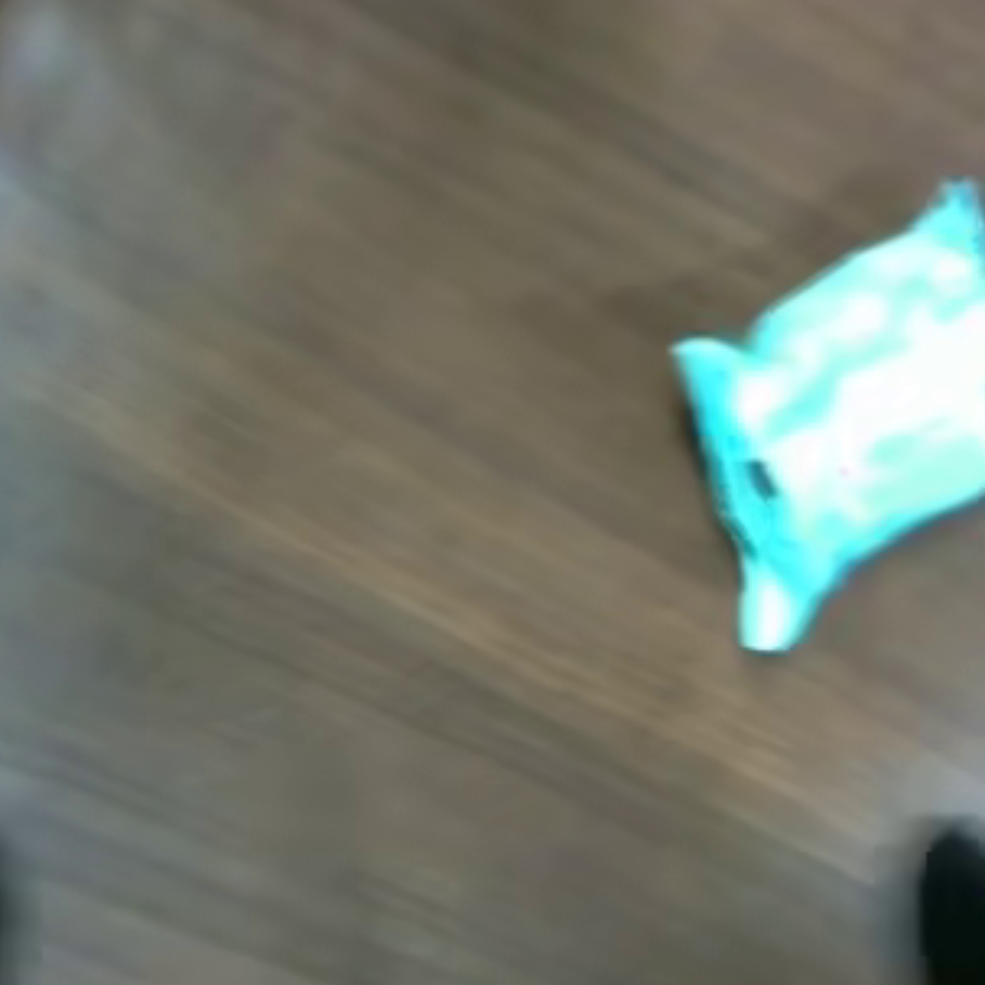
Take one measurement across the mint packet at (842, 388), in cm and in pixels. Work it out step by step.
Real size ≈ 6.9 cm
Endpoints: (787, 297), (924, 522)
Size in the image = √((924 − 787)² + (522 − 297)²) = 263 px
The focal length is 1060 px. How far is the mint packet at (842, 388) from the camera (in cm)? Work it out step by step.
Depth = focal length × real size ÷ size in the image = 1060 × 6.9 ÷ 263 = 27.8 cm
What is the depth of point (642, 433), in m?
0.286
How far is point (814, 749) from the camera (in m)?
0.293
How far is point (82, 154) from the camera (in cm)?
25.6
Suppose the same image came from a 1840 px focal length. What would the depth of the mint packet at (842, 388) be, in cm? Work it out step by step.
Depth = focal length × real size ÷ size in the image = 1840 × 6.9 ÷ 263 = 48.3 cm
